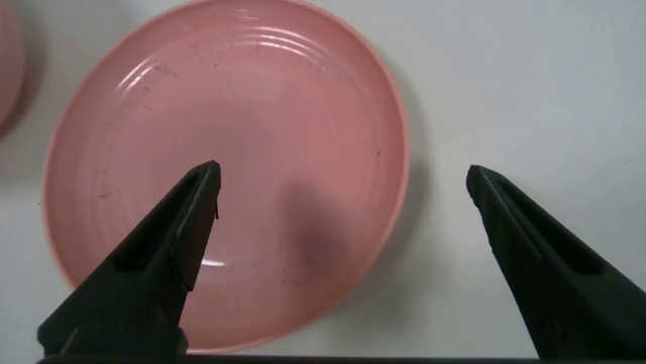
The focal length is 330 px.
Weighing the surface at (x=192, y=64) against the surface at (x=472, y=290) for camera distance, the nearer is the surface at (x=472, y=290).
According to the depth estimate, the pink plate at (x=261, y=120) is 7.9 in from the camera.
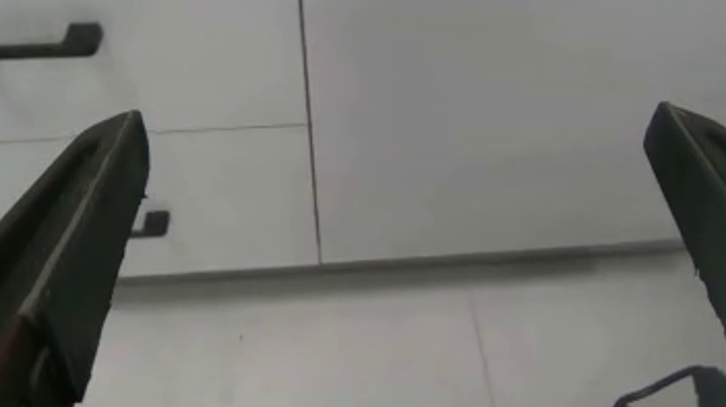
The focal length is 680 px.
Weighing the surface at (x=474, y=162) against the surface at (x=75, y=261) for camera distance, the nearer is the surface at (x=75, y=261).
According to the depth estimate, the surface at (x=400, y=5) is 17.6 in from the camera.
